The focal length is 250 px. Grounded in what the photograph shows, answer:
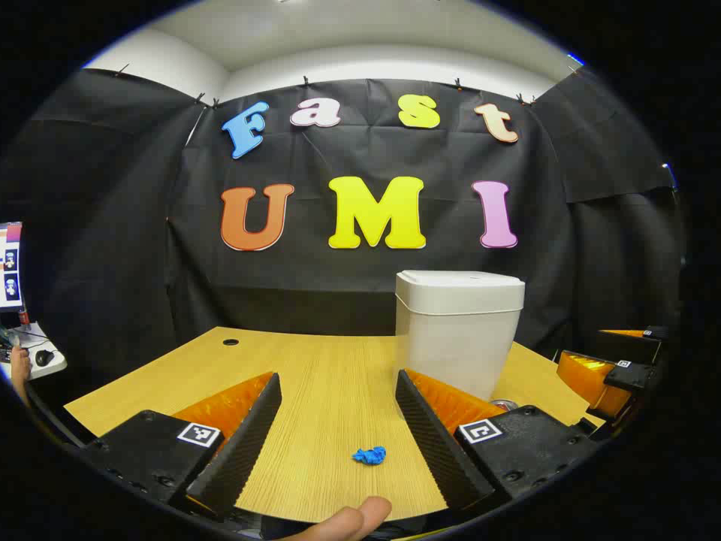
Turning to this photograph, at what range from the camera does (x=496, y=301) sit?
28.8 cm

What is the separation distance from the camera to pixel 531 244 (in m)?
0.754

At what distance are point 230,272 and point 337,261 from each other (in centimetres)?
38.5

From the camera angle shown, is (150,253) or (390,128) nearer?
(150,253)

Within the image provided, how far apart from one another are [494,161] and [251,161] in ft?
3.161

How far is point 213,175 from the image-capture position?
77.5 cm

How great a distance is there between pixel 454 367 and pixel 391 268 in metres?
0.511

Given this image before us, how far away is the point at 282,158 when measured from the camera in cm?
80.6

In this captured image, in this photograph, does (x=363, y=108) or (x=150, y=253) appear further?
(x=363, y=108)

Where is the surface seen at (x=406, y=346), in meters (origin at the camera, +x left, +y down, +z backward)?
(-0.069, 0.125, -0.330)

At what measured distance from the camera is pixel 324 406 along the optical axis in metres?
0.372

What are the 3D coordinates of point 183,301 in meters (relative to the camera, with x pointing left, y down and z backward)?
(0.676, 0.134, -0.736)

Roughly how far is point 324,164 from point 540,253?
2.970 feet

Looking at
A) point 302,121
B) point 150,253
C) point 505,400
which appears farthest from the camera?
point 302,121

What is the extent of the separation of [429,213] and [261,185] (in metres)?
0.618

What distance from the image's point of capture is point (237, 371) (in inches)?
18.16

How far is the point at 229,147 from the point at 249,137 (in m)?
0.104

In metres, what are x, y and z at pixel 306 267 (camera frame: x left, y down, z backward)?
(0.179, -0.013, -0.778)

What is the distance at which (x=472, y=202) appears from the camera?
0.772 m

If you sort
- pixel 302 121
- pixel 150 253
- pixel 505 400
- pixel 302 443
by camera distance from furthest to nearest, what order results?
pixel 302 121
pixel 150 253
pixel 505 400
pixel 302 443

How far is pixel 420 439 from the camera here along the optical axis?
0.292 ft

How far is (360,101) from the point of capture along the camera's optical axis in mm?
823
